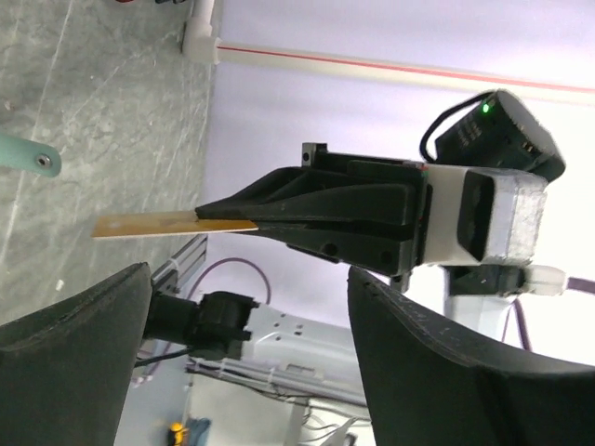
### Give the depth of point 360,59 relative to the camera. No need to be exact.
approximately 50 cm

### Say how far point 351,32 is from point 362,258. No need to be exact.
approximately 59 cm

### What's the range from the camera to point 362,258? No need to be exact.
approximately 24 cm

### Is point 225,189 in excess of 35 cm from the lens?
yes

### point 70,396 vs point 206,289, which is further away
point 206,289

